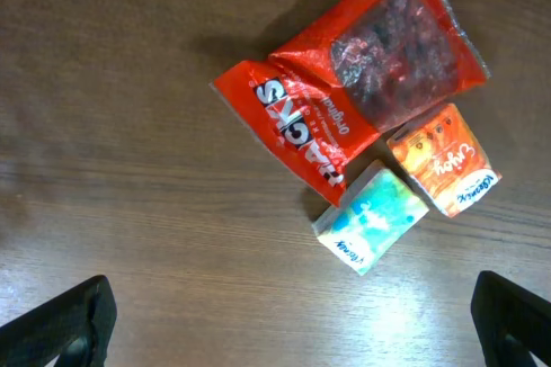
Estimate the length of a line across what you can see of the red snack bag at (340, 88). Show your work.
Real size ≈ 15.0 cm
Edge pixels: (268, 149), (444, 1)
Apparent size = √((444 − 268)² + (149 − 1)²) = 230 px
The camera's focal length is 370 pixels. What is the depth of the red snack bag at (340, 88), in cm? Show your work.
Depth = focal length × real size / apparent size = 370 × 15.0 / 230 = 24.1 cm
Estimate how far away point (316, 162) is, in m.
0.250
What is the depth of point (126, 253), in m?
0.287
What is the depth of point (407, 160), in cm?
26.3
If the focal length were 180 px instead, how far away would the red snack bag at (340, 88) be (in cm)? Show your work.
Depth = focal length × real size / apparent size = 180 × 15.0 / 230 = 11.7 cm
